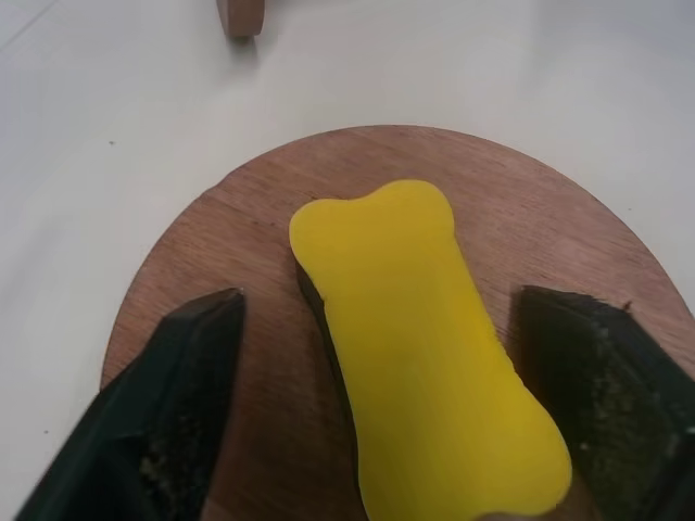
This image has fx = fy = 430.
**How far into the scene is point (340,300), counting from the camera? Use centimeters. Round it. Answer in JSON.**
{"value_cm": 9}

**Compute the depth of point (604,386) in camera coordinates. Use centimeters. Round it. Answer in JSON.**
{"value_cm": 7}

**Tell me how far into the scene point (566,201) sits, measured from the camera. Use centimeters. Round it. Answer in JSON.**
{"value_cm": 12}

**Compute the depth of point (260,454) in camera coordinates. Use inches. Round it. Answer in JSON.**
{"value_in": 4}

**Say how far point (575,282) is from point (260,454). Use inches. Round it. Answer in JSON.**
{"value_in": 4}

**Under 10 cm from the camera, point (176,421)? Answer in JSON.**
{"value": true}

